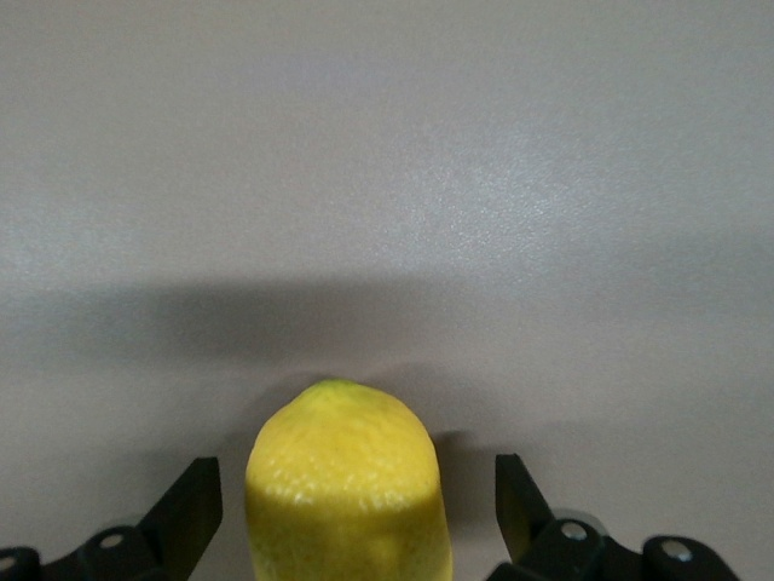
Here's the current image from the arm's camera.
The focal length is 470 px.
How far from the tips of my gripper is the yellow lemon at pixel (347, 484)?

3.9 cm.

